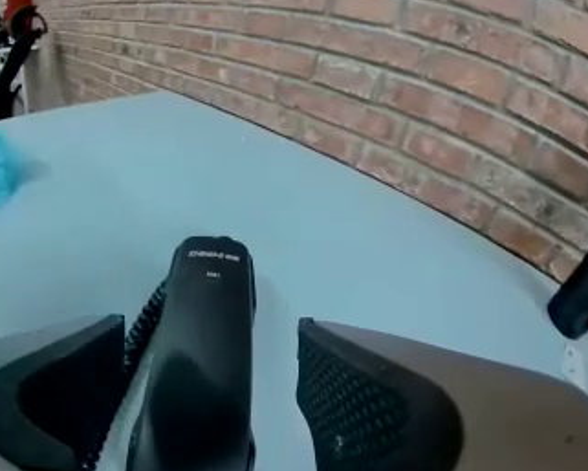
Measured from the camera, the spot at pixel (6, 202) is 202 mm away.
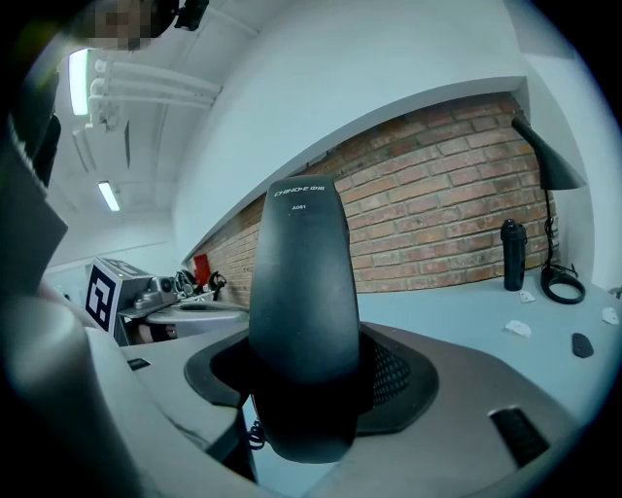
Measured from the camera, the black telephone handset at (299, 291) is 73 mm away.
